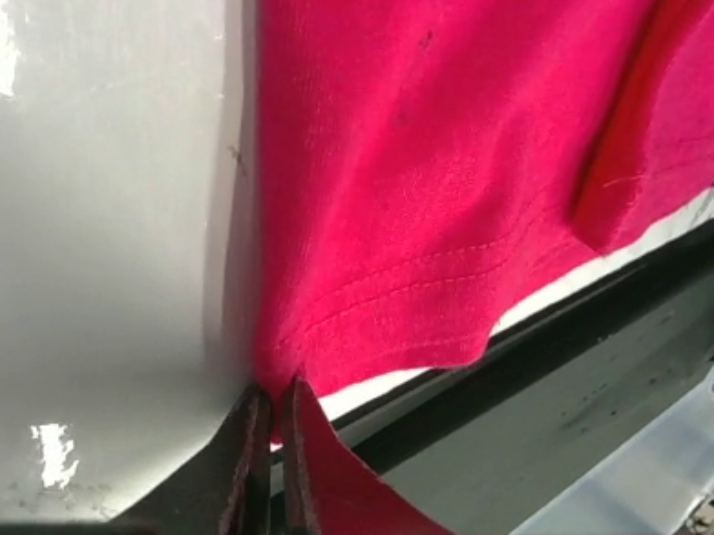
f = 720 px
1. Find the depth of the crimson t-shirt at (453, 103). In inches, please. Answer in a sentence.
The crimson t-shirt at (453, 103) is at a depth of 5.3 in.
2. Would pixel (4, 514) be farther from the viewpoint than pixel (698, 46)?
no
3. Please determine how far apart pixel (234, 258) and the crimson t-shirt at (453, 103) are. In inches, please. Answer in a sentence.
As the crow flies, pixel (234, 258) to the crimson t-shirt at (453, 103) is 1.9 in.
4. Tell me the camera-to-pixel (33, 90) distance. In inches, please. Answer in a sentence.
From the viewpoint of this photo, pixel (33, 90) is 3.3 in away.
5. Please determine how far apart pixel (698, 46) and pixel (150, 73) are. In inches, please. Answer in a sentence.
The segment joining pixel (698, 46) and pixel (150, 73) has a length of 5.8 in.
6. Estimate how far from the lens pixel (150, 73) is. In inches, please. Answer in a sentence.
In this image, the depth of pixel (150, 73) is roughly 3.7 in.
